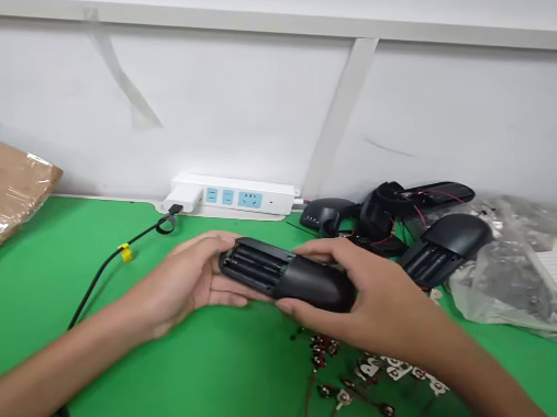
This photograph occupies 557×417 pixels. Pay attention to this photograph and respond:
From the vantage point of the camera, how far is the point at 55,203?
17.45 inches

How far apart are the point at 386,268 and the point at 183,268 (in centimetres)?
16.6

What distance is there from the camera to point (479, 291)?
0.448 metres

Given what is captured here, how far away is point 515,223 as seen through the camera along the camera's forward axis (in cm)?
50.8

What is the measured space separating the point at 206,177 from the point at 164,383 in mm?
316

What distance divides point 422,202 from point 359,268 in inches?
10.74

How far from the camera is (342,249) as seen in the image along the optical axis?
31.2 centimetres

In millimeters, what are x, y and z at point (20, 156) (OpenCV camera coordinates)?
(-310, -82, 373)

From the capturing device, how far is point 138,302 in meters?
0.268

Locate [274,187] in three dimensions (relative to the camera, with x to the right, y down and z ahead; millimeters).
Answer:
(-8, -40, 506)

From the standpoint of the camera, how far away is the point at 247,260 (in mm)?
354

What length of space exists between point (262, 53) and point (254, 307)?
14.78 inches

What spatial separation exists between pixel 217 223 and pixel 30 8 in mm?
396

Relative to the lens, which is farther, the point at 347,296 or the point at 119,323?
the point at 347,296

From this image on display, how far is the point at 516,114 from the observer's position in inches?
19.37

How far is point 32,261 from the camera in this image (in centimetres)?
39.7

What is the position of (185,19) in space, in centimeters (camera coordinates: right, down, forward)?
(-9.5, -25.7, 32.2)

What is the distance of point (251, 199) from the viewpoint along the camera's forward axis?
508 millimetres

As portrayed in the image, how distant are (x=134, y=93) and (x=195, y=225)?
24.7cm
